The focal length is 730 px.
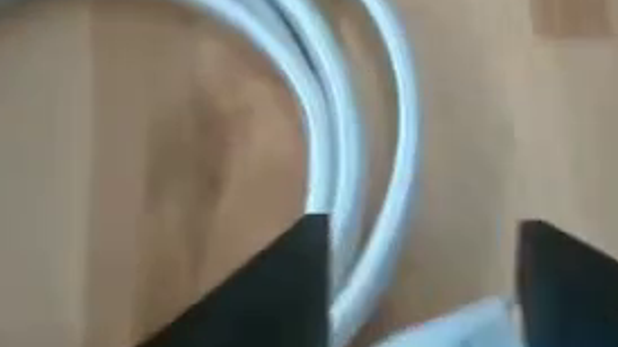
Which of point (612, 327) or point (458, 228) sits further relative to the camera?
point (458, 228)

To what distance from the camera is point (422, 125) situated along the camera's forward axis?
0.541 ft

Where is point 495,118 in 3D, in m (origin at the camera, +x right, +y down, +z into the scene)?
(0.042, -0.013, 0.164)

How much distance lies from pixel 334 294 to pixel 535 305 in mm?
63

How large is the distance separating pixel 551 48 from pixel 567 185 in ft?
0.110

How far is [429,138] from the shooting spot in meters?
0.164

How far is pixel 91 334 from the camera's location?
16.0 cm

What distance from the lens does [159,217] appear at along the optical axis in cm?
16.6

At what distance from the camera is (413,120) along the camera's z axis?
6.37 inches

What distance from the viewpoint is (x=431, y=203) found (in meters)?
0.159

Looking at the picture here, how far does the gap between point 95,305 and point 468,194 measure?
8.4 cm

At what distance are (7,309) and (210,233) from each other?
0.152 feet

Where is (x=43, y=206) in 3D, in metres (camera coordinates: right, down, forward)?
(-0.060, 0.007, 0.170)

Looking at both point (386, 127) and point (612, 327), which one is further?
point (386, 127)

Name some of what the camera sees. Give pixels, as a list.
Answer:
- white USB cable [62,73]

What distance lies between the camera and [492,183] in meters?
0.159

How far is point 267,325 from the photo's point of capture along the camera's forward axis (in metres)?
0.073

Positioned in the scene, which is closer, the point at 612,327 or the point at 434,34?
the point at 612,327
